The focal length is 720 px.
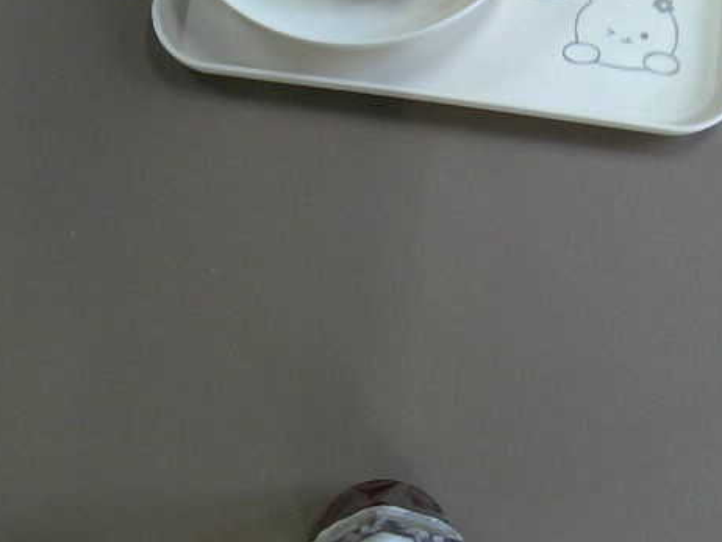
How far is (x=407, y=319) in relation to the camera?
36.3 centimetres

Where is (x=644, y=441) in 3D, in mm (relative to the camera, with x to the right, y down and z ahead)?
(136, 82, 348)

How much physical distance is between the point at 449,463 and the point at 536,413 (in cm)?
4.9

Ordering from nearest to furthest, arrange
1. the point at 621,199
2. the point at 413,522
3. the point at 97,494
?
the point at 413,522
the point at 97,494
the point at 621,199

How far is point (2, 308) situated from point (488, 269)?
0.251 meters

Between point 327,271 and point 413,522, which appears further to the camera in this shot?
point 327,271

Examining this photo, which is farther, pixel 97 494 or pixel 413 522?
pixel 97 494

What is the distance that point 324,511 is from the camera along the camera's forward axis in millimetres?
344

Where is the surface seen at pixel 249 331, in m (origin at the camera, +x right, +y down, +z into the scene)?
(-0.057, 0.031, 0.363)

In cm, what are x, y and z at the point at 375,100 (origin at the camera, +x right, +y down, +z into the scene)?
(0.8, -9.0, 38.7)

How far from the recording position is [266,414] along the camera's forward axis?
0.355 m

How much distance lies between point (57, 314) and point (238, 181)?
11.6 cm

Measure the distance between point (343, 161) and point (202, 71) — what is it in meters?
0.092

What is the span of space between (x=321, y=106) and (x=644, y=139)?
0.554ft

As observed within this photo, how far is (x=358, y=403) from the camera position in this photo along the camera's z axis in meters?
0.355

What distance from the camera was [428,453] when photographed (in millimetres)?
349

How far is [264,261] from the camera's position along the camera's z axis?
37.0cm

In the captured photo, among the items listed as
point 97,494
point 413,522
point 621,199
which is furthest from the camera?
point 621,199

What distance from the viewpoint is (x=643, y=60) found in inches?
15.18

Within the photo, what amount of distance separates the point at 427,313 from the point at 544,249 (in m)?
0.068

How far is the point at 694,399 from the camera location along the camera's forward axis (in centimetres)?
35.2

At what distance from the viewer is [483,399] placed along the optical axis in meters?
0.354
